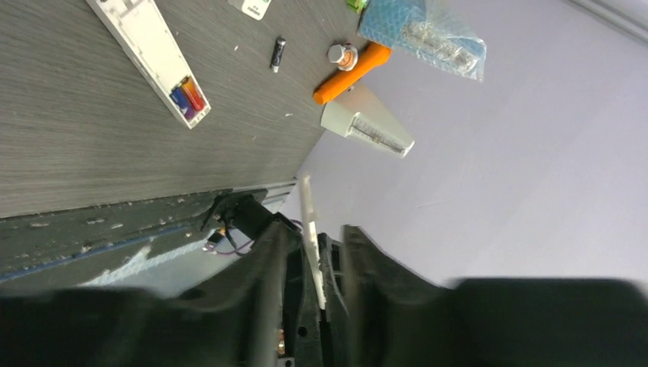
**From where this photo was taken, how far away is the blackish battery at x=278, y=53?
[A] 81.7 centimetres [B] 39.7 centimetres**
[B]

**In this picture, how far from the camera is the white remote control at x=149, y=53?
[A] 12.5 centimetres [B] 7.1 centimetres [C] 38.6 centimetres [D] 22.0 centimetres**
[D]

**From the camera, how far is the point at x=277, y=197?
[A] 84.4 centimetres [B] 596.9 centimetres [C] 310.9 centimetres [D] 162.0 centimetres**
[A]

